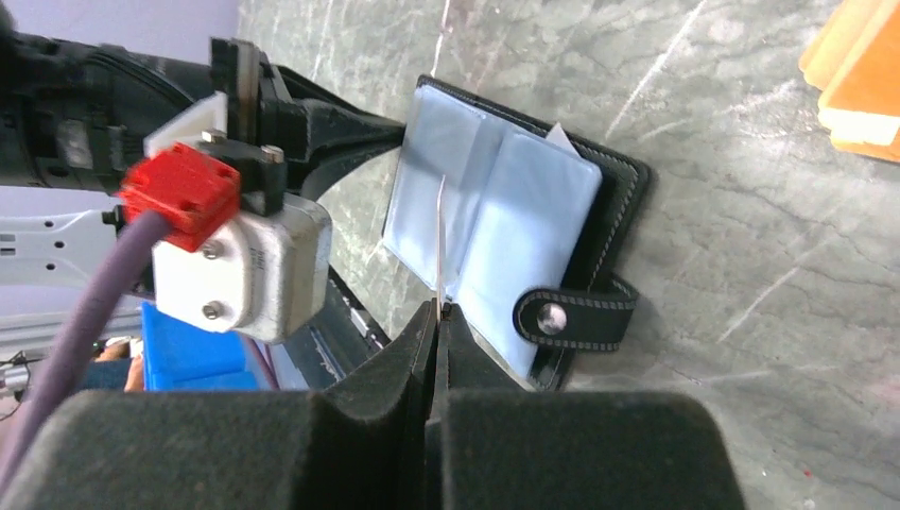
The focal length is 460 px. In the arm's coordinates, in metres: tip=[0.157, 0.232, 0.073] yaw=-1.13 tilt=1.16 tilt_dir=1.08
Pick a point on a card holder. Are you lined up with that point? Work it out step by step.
Card holder: at (594, 298)
Where the gripper would land if it went straight down: (557, 297)
Gap right in the picture: about 0.022 m
Gap up in the picture: about 0.003 m
Picture right, in the arm's axes = (cos(yaw), sin(yaw)) = (cos(-1.13), sin(-1.13)) = (0.427, -0.904)
Picture up, in the arm's axes = (-sin(yaw), cos(yaw)) = (0.904, 0.427)
Move = gap right * picture right + gap up * picture up = 0.022 * (0.427, -0.904) + 0.003 * (0.904, 0.427) = (0.012, -0.019) m
Target = tip + move = (0.157, 0.232) + (0.012, -0.019) = (0.169, 0.213) m
Length of the move = sqrt(0.012^2 + (-0.019)^2) = 0.022 m
Lined up (within 0.02 m)? 0.022 >= 0.02, so no
